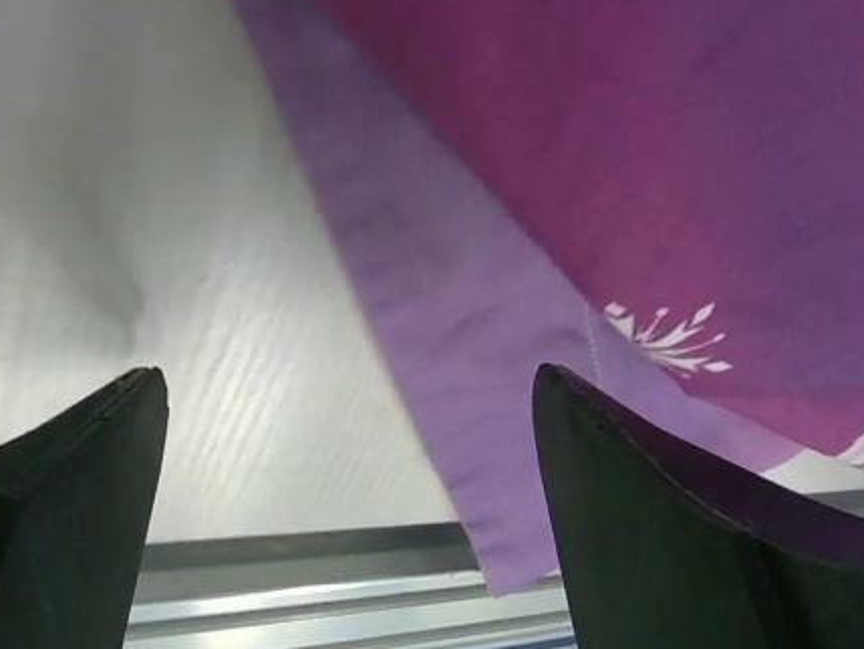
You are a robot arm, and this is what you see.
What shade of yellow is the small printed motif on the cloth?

It's white, not yellow.

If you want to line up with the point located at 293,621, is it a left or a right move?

Left

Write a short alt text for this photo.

Two dark gripper fingers above a purple and magenta cloth on a pale, shiny surface.

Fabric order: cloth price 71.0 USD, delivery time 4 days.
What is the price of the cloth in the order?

The cloth is priced at 71.0 USD.

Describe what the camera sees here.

A piece of purple and magenta fabric with a white printed motif lies across a pale, shiny surface, with part of it turned over to show a lighter purple side. Metallic strips run along the edge of the surface near the bottom. Two dark gripper fingers reach in from the lower part of the view.

